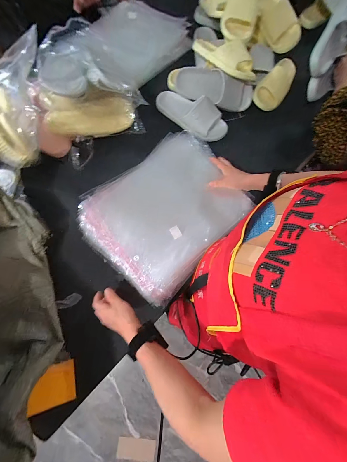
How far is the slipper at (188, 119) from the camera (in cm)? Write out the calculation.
Edges: (161, 92), (224, 136)
Real size across the view ≈ 26.1 cm
Apparent size = √((224 − 161)² + (136 − 92)²) = 77 px
Focal length ≈ 200 px
Distance from the camera = focal length × real size ÷ apparent size = 200 × 26.1 ÷ 77 = 67.8 cm
